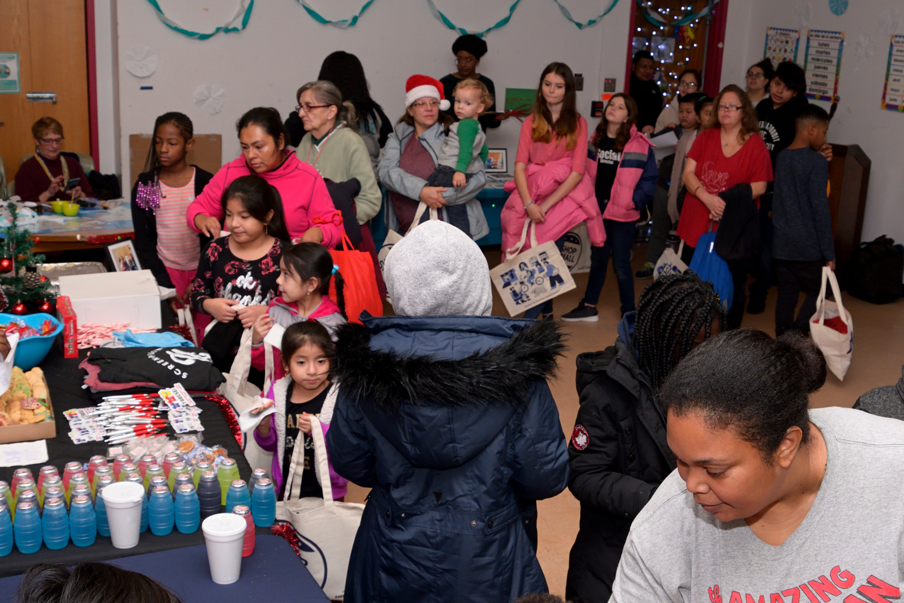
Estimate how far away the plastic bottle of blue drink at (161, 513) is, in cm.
185.6
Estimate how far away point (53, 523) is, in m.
1.787
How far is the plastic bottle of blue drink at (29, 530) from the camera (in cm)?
177.1
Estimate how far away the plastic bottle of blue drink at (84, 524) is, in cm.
179.7
